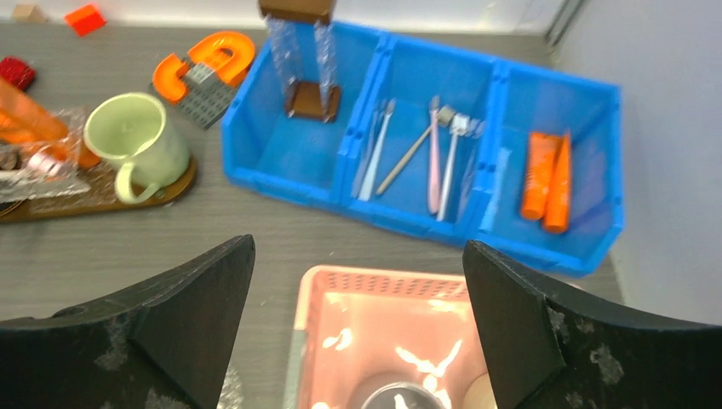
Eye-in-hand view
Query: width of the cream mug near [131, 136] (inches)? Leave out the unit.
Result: 3.0
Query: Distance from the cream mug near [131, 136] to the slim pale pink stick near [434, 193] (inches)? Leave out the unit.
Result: 15.7
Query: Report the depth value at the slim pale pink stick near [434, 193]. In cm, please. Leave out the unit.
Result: 50.2
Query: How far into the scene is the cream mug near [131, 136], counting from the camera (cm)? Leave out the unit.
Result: 46.4
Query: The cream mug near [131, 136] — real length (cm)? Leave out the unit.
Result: 11.5
